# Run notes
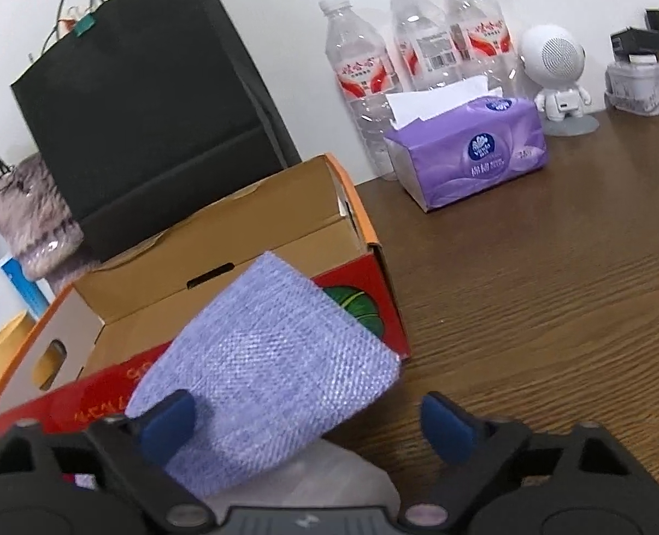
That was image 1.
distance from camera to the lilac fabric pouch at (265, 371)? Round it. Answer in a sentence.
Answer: The camera sees the lilac fabric pouch at (265, 371) at a depth of 0.14 meters.
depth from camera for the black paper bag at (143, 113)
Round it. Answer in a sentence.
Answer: The distance between the lens and the black paper bag at (143, 113) is 0.35 meters.
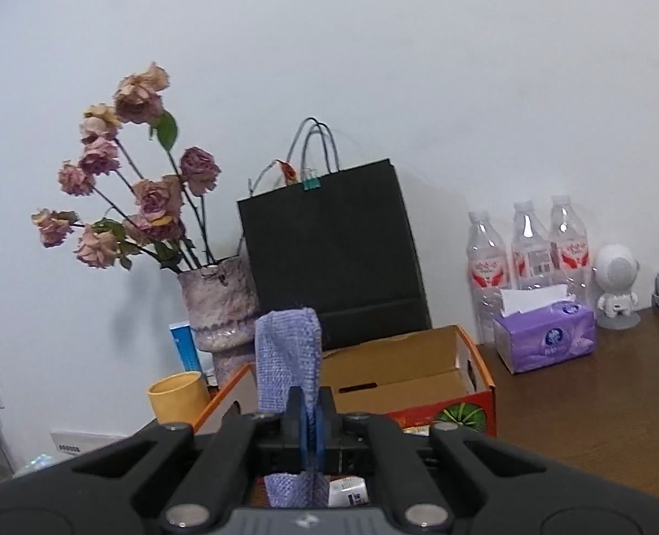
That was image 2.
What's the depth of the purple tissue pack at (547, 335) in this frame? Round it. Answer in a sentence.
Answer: The purple tissue pack at (547, 335) is at a depth of 0.48 meters.
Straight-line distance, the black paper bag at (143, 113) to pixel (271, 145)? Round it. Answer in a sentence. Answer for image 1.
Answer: In the real scene, the black paper bag at (143, 113) and pixel (271, 145) are separated by 0.13 meters, point to point.
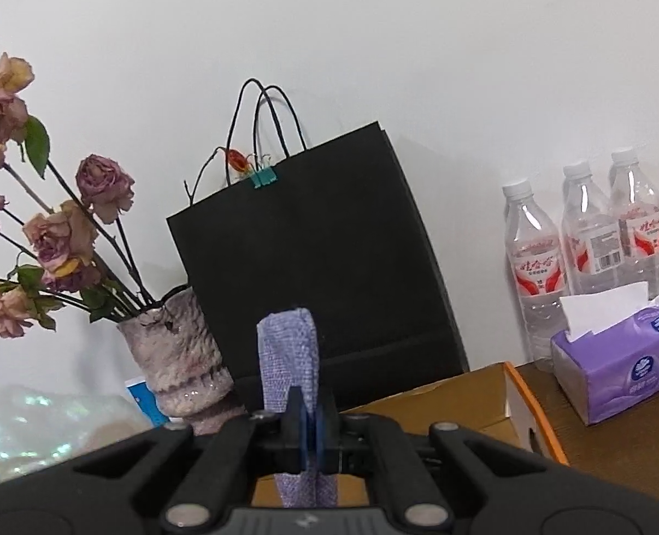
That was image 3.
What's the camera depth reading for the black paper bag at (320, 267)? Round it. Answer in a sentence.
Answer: From where the picture was taken, the black paper bag at (320, 267) is about 0.38 meters away.
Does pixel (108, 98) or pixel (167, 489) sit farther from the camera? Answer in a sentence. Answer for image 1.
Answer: Comparing pixel (108, 98) with pixel (167, 489), the object at greater depth is pixel (108, 98).
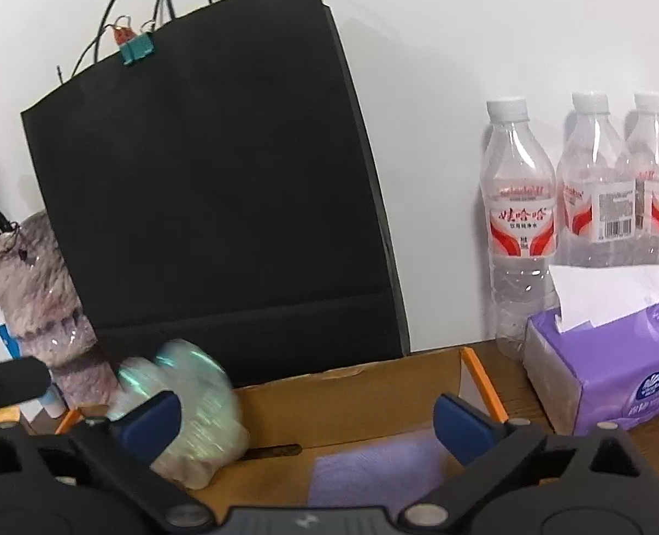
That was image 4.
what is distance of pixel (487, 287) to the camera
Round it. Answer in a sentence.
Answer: By my estimate, pixel (487, 287) is 0.37 meters from the camera.
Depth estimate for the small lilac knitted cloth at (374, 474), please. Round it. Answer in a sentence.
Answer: The camera's distance to the small lilac knitted cloth at (374, 474) comes out to 0.24 meters.
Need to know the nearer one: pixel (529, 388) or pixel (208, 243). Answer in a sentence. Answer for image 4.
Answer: Between pixel (529, 388) and pixel (208, 243), the one that comes first in depth is pixel (208, 243).
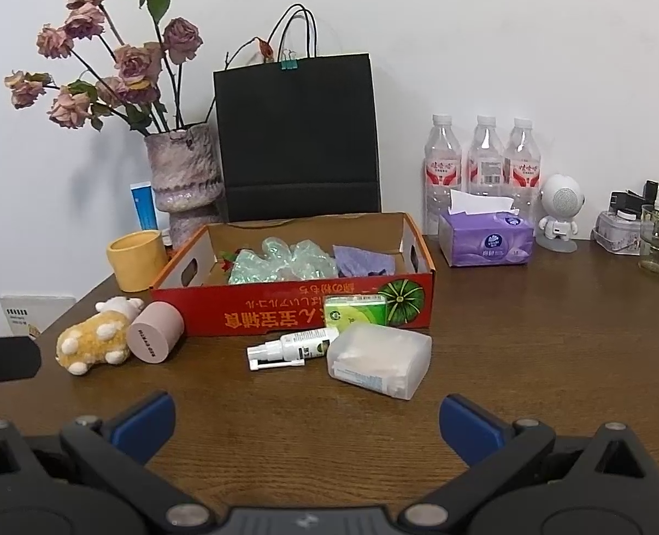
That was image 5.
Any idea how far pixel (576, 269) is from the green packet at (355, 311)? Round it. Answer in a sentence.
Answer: In the real scene, pixel (576, 269) and the green packet at (355, 311) are separated by 0.40 meters, point to point.
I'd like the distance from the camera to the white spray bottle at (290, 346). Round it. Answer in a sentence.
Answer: Looking through the camera, the white spray bottle at (290, 346) is about 0.40 meters away.
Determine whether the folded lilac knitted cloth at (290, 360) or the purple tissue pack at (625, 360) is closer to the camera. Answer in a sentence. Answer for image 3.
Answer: Between the purple tissue pack at (625, 360) and the folded lilac knitted cloth at (290, 360), the nearer to the camera turns out to be the folded lilac knitted cloth.
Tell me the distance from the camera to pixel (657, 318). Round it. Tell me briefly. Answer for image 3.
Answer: The camera is separated from pixel (657, 318) by 0.30 meters.
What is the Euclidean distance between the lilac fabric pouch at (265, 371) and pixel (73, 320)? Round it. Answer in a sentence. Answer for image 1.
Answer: Measured in 3D, the distance from the lilac fabric pouch at (265, 371) to pixel (73, 320) is 0.35 meters.
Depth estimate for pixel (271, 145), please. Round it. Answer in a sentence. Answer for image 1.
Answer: The estimated depth of pixel (271, 145) from the camera is 0.37 meters.
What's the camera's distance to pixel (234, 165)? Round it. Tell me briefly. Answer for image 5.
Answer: In camera coordinates, pixel (234, 165) has a depth of 0.64 meters.
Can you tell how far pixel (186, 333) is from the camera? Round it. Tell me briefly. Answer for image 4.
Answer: The camera's distance to pixel (186, 333) comes out to 0.29 meters.
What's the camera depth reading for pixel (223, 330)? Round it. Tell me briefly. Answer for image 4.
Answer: Pixel (223, 330) sits 0.28 meters from the camera.
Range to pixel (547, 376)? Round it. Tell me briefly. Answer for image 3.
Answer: Pixel (547, 376) has a depth from the camera of 0.42 meters.
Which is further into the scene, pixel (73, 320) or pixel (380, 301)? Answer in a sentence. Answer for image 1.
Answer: Of pixel (73, 320) and pixel (380, 301), the one sitting further away is pixel (73, 320).
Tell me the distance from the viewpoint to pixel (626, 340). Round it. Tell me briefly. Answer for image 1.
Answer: The distance from the camera to pixel (626, 340) is 0.16 meters.
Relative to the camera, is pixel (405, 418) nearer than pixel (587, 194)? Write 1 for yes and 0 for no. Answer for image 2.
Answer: 1
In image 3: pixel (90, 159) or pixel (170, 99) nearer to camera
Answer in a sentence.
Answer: Of pixel (90, 159) and pixel (170, 99), the shallower in depth is pixel (90, 159).
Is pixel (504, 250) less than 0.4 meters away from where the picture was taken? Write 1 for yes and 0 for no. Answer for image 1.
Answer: 1
